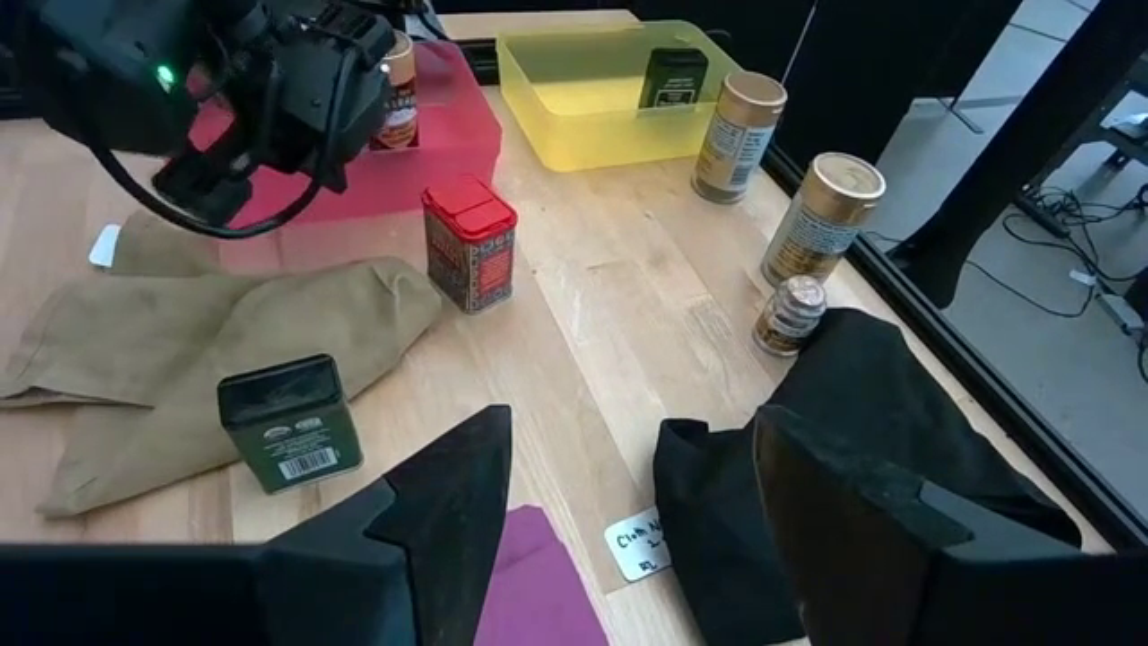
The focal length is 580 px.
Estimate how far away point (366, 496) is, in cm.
6.9
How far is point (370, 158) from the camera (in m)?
0.462
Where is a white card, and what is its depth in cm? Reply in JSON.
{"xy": [635, 541], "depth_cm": 35.5}
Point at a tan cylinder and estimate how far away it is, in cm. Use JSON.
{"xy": [843, 187], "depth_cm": 44.1}
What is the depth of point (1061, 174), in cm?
252.0
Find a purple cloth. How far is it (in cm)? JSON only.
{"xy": [535, 611], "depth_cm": 29.4}
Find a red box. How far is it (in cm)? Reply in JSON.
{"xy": [472, 221], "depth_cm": 40.1}
